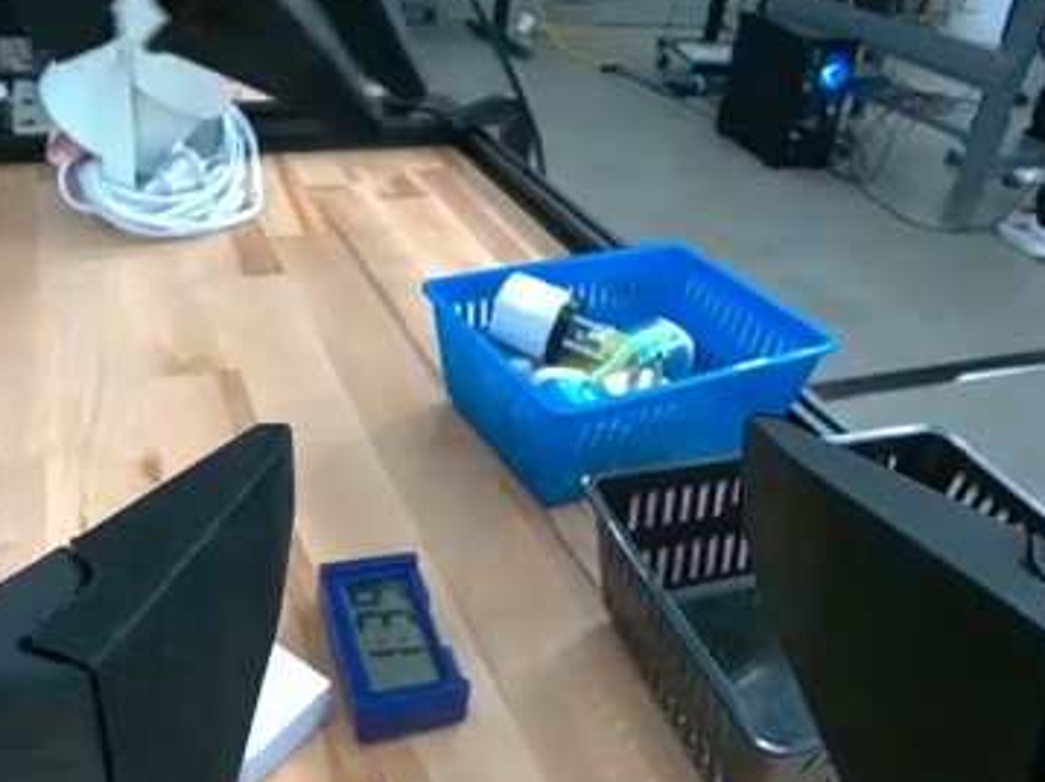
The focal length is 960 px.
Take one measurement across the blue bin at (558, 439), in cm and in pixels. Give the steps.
Physical size ≈ 16.3 cm
Opposite edges: (454, 401), (814, 324)
Size in the image = √((814 - 454)² + (401 - 324)²) = 368 px
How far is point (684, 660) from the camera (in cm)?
27.2
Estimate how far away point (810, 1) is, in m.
3.51
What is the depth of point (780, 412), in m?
0.41
